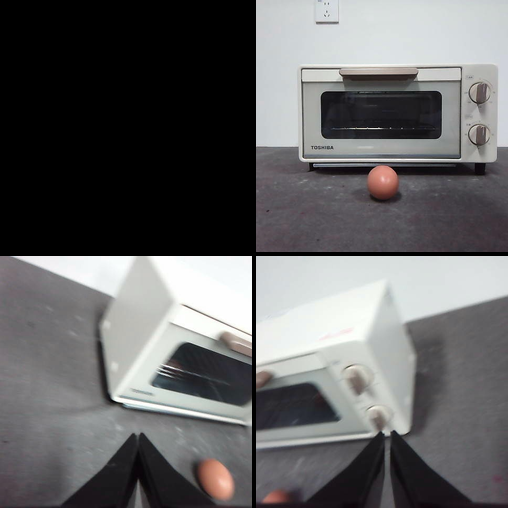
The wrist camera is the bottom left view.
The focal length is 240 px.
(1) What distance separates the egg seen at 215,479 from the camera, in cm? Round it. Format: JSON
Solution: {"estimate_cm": 34}
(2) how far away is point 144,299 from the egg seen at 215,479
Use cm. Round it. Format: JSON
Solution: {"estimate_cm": 27}
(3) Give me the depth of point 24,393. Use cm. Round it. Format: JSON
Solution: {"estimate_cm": 33}
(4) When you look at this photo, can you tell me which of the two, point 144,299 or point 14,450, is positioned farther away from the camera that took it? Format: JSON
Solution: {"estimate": "point 144,299"}
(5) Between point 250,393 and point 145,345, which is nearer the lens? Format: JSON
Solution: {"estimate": "point 145,345"}
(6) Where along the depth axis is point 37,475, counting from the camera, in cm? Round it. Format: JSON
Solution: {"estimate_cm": 27}
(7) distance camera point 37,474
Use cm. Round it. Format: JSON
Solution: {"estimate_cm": 27}
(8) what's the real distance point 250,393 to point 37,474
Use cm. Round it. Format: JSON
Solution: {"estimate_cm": 36}
